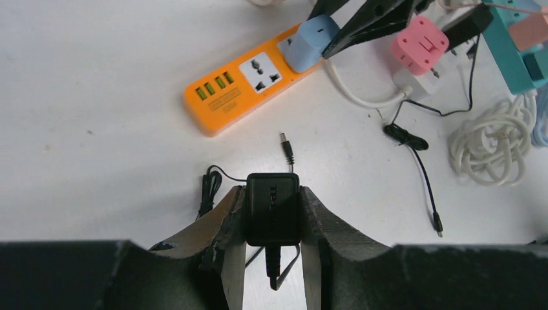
Question: What depth would a depth sensor at the camera report for the spot at (450, 39)?
Answer: Around 34.7 centimetres.

Question: nearer the camera? the spot at (478, 153) or the spot at (156, 155)
Answer: The spot at (156, 155) is closest.

Question: Where along the depth axis is the spot at (379, 104), counting from the camera?
Answer: It's roughly 35.2 centimetres from the lens.

Question: Which is the more faraway one, the spot at (536, 170) or the spot at (27, 153)?
Answer: The spot at (536, 170) is farther.

Question: how far away is the spot at (112, 141) from the camera in this shot
Answer: 26.3 centimetres, roughly.

